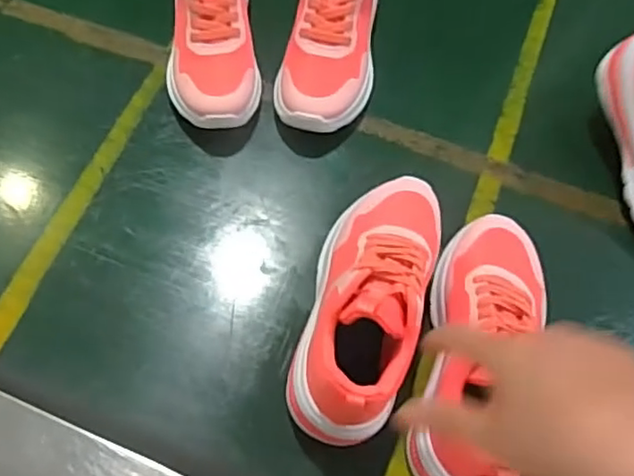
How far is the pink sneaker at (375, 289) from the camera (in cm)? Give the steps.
Edges: (406, 177), (331, 446)
Actual span parallel to the image plane ≈ 22.1 cm
Span in pixels = √((406 − 331)² + (446 − 177)²) = 279 px
Focal length ≈ 610 px
Depth = focal length × actual span ÷ span in pixels = 610 × 22.1 ÷ 279 = 48.3 cm
